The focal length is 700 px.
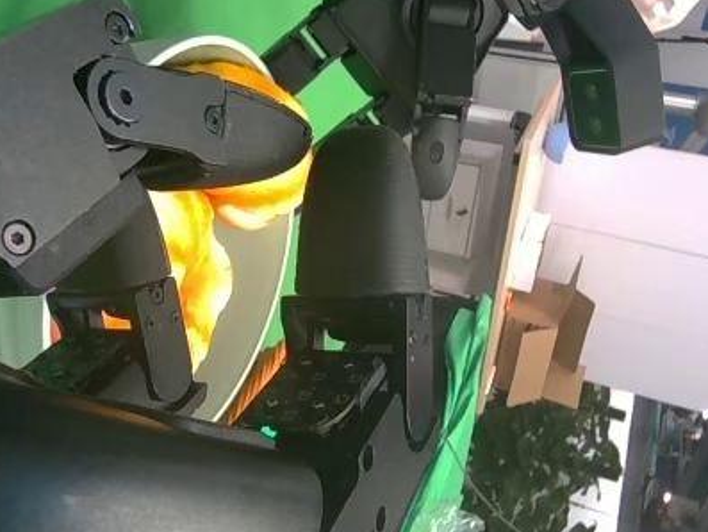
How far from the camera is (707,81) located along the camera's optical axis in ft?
14.262

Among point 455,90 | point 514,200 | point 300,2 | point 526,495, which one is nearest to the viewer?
point 455,90

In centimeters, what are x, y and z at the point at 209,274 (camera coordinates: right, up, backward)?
(-6.8, -0.4, -32.6)

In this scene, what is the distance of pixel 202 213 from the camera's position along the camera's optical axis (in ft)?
1.035

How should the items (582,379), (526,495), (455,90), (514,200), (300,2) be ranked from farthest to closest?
(526,495), (582,379), (514,200), (300,2), (455,90)

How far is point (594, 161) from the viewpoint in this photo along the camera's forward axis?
7.636 feet

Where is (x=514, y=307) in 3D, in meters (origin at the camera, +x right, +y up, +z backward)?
(0.552, -0.147, -2.402)

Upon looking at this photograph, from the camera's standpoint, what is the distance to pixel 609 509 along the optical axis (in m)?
4.634

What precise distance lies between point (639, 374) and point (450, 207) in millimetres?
1103

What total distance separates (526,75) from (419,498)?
66.03 inches

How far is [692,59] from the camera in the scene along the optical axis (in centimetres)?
429.3

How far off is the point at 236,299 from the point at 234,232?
1.57 inches

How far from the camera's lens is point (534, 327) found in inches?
92.40

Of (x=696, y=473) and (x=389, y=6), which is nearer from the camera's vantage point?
(x=389, y=6)

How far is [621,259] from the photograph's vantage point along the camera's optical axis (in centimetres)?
246.9

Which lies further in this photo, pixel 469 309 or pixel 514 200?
pixel 514 200

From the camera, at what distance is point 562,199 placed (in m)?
2.416

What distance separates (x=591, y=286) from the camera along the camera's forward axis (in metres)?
2.556

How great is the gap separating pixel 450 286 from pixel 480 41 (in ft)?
6.668

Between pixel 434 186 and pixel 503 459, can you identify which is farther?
pixel 503 459

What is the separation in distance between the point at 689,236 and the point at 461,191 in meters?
0.816

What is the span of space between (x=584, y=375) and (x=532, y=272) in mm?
530

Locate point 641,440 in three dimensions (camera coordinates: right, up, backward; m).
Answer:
(2.247, -1.365, -5.390)
